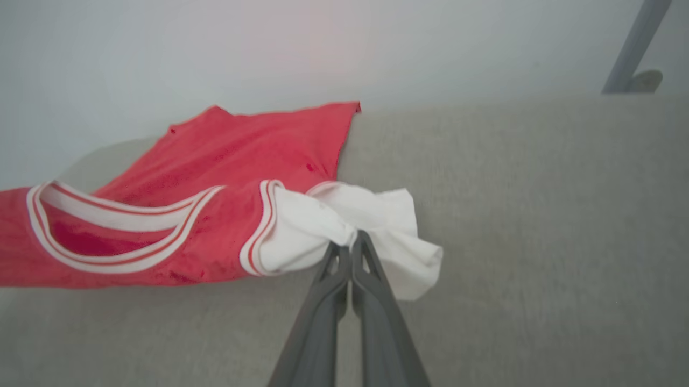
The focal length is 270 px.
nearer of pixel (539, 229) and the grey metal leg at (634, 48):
pixel (539, 229)
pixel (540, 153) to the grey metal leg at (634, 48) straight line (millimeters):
314
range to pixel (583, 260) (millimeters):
167
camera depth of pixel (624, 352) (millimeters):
137
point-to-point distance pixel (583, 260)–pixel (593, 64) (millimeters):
363
